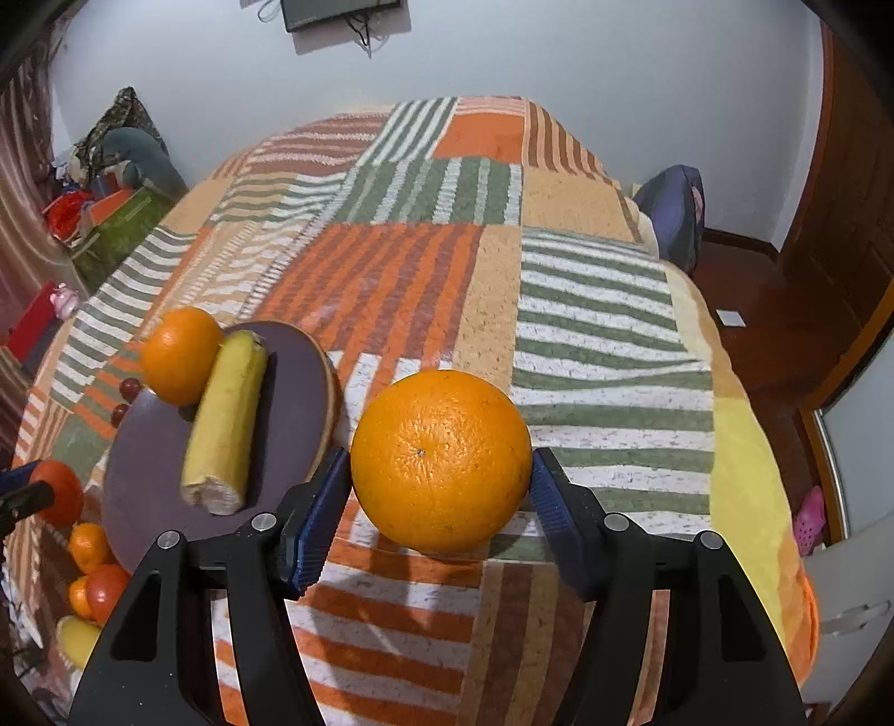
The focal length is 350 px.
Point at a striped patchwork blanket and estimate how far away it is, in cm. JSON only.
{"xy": [586, 346], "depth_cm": 19.8}
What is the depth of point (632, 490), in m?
0.141
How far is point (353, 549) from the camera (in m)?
0.140
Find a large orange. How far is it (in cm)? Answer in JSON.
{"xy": [442, 461], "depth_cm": 9.7}
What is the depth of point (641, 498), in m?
0.138
